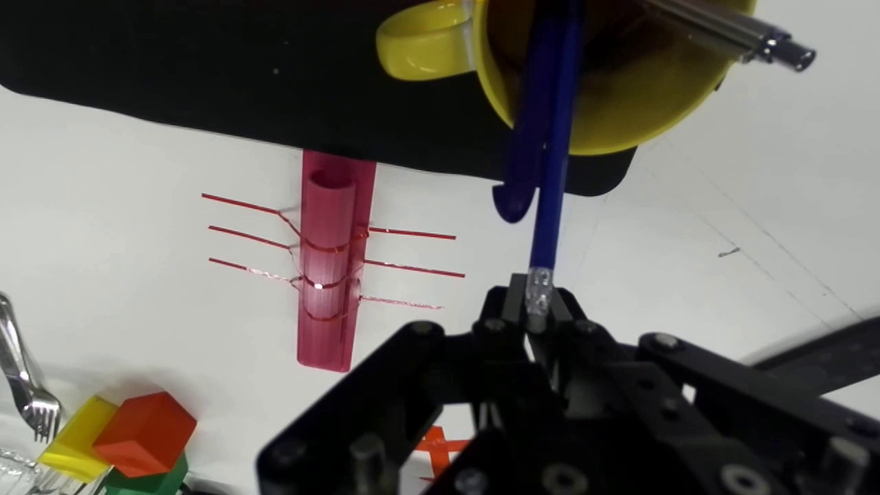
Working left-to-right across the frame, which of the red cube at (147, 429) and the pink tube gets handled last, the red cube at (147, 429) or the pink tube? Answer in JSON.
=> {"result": "the pink tube"}
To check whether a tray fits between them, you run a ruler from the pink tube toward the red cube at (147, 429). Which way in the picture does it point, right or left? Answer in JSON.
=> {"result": "left"}
